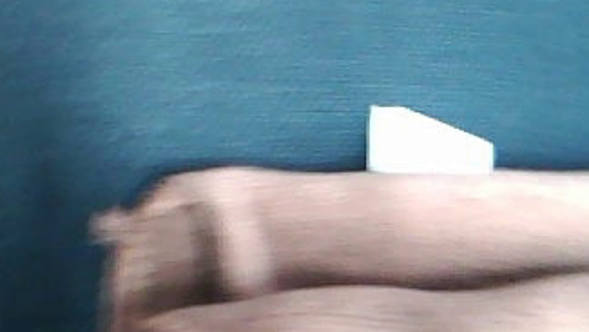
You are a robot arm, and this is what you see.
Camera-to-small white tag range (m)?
0.191
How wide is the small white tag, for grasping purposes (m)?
0.012
